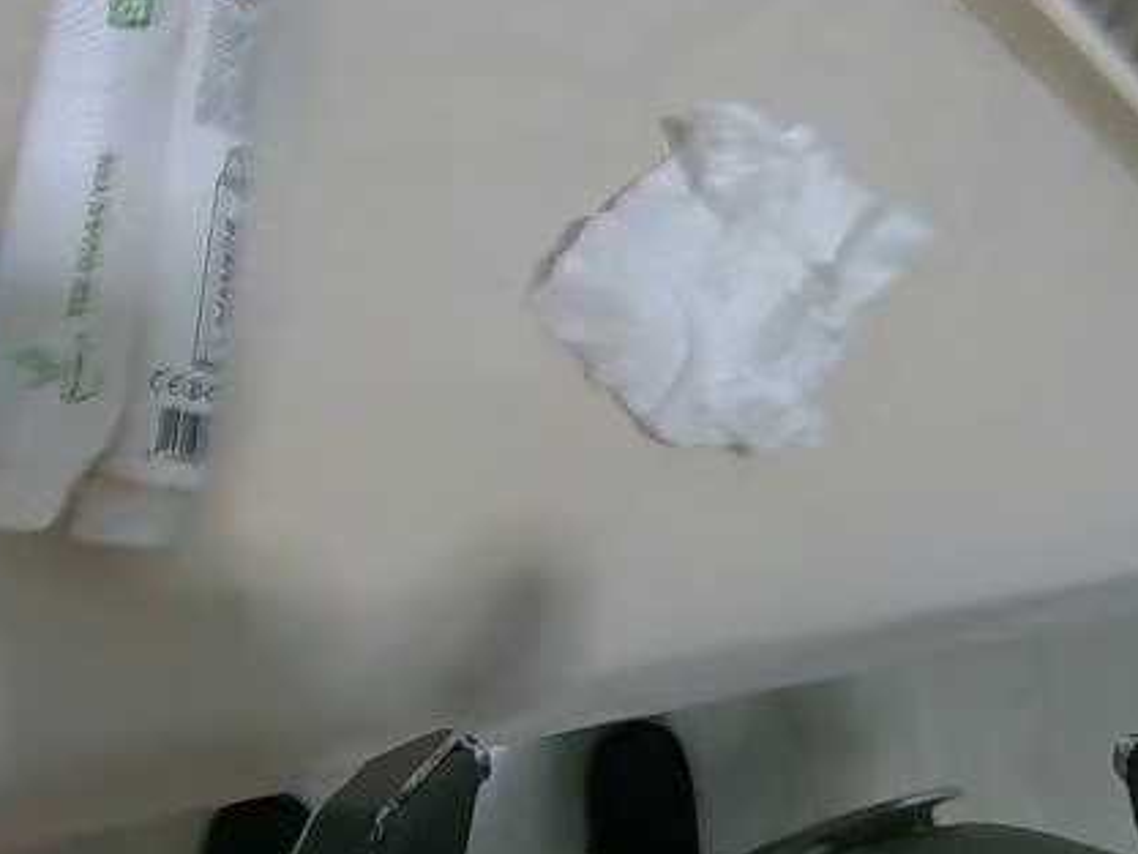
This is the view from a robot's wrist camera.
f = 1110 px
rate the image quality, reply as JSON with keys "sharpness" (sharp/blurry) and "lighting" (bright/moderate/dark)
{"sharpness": "blurry", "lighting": "moderate"}
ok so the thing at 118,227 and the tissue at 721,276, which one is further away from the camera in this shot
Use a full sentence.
Comparing how far the thing at 118,227 and the tissue at 721,276 are from the camera, the farther is the tissue.
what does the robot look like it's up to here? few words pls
probably picking up a crumpled white tissue
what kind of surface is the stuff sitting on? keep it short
plain beige or off-white tabletop
